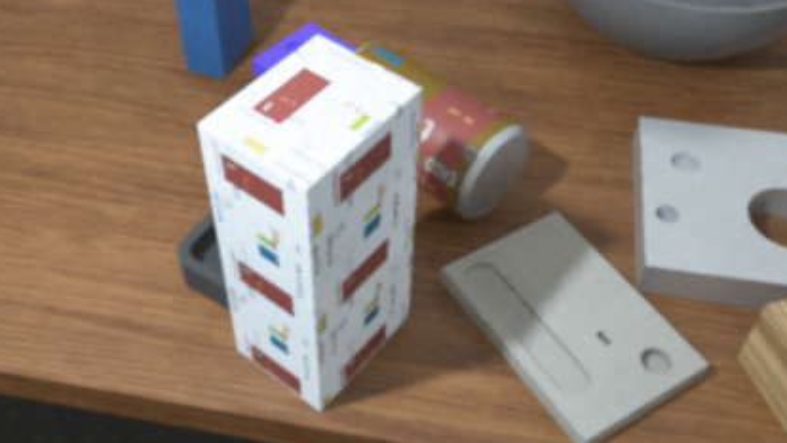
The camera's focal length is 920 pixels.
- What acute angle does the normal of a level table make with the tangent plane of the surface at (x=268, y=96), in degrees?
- 90 deg
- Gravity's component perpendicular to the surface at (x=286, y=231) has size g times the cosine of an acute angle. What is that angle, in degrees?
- 90 deg
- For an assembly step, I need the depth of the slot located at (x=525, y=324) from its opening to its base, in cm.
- 0.4 cm
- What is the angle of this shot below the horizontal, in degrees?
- 49 deg
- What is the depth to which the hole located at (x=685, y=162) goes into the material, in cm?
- 0.6 cm
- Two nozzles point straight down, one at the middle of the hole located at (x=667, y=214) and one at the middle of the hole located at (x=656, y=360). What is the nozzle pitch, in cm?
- 9.6 cm
